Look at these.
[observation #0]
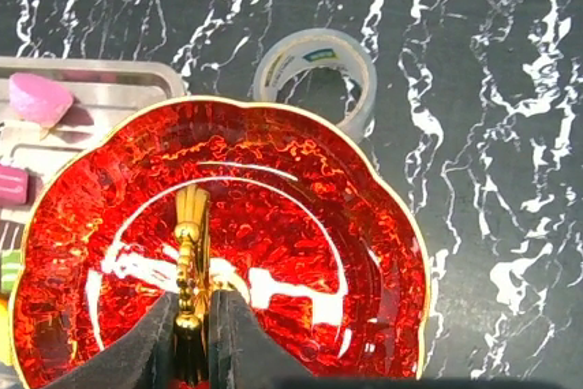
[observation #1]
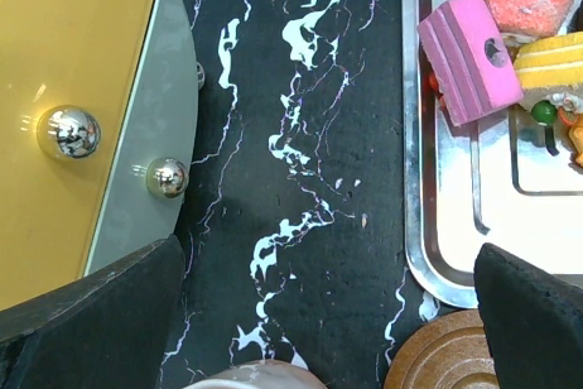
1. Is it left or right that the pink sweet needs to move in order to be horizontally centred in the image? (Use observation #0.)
Right
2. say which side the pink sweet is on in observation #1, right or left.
Right
